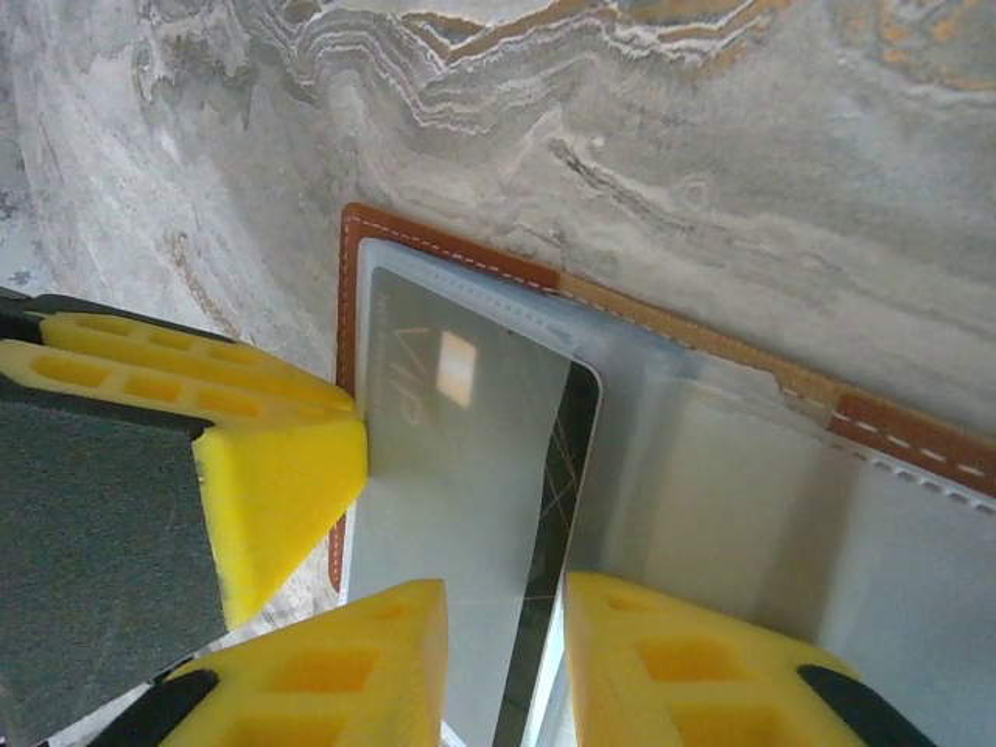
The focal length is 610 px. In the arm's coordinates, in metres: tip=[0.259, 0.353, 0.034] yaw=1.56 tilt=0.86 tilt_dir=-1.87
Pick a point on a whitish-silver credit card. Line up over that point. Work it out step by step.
Whitish-silver credit card: at (459, 452)
Where the gripper would land: (538, 586)
Error right in the picture ~ -0.018 m
Error up in the picture ~ 0.019 m
Picture right, in the arm's axes = (cos(yaw), sin(yaw)) = (cos(1.56), sin(1.56)) = (0.011, 1.000)
Picture up, in the arm's axes = (-sin(yaw), cos(yaw)) = (-1.000, 0.011)
Move = error right * picture right + error up * picture up = -0.018 * (0.011, 1.000) + 0.019 * (-1.000, 0.011) = (-0.019, -0.018) m
New position = tip + move = (0.259, 0.353) + (-0.019, -0.018) = (0.240, 0.335) m
Distance to move = sqrt((-0.019)**2 + (-0.018)**2) = 0.026 m
Lined up before the move (within 0.02 m)? 0.026 >= 0.02, so no
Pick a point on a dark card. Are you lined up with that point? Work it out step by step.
Dark card: at (568, 469)
Where the gripper would land: (538, 586)
Error right in the picture ~ 0.005 m
Error up in the picture ~ 0.021 m
Picture right, in the arm's axes = (cos(yaw), sin(yaw)) = (cos(1.56), sin(1.56)) = (0.011, 1.000)
Picture up, in the arm's axes = (-sin(yaw), cos(yaw)) = (-1.000, 0.011)
Move = error right * picture right + error up * picture up = 0.005 * (0.011, 1.000) + 0.021 * (-1.000, 0.011) = (-0.021, 0.005) m
New position = tip + move = (0.259, 0.353) + (-0.021, 0.005) = (0.238, 0.358) m
Distance to move = sqrt((-0.021)**2 + 0.005**2) = 0.022 m
Lined up (within 0.02 m)? 0.022 >= 0.02, so no
